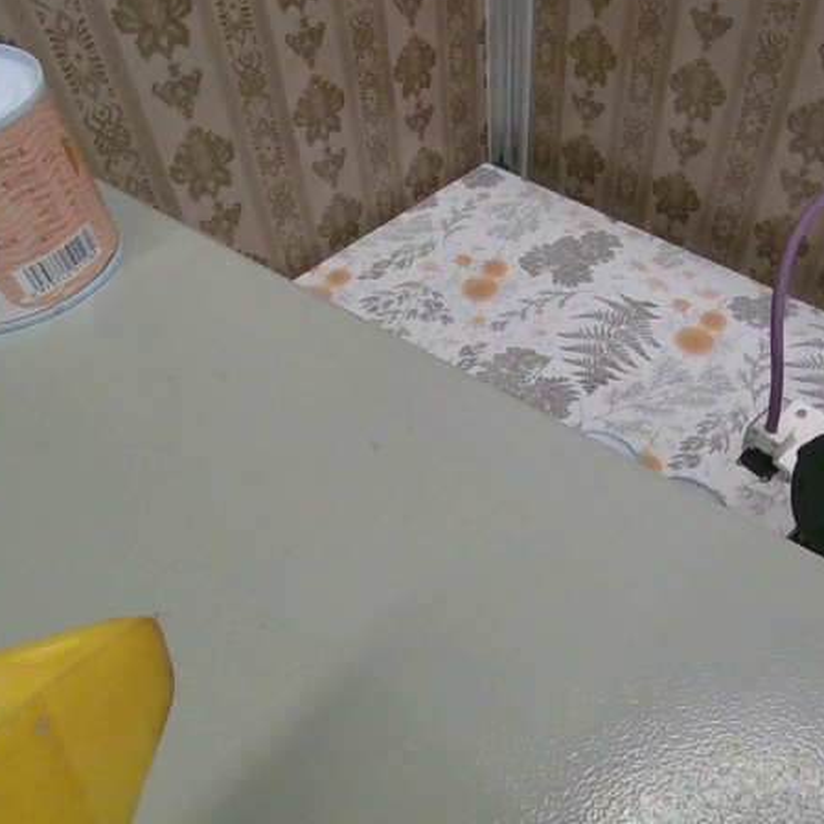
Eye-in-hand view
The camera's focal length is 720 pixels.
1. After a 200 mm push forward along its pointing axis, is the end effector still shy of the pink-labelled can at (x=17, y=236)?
no
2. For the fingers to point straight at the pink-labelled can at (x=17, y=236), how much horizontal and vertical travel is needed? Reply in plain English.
Just 154 mm left and 18 mm up.
